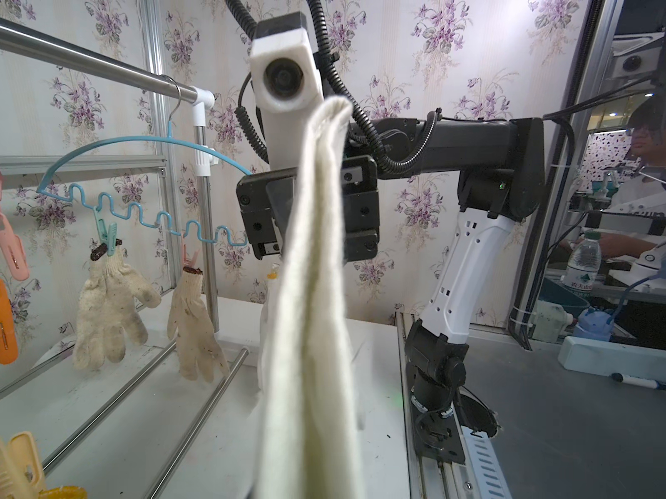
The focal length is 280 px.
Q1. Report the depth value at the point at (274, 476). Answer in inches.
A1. 2.4 in

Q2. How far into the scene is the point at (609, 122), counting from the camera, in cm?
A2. 63.4 cm

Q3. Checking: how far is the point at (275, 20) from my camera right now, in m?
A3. 0.149 m

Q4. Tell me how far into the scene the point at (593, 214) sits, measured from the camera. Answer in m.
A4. 0.680 m

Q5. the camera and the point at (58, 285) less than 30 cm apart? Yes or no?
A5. No

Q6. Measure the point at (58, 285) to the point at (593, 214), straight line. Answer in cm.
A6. 120.6 cm

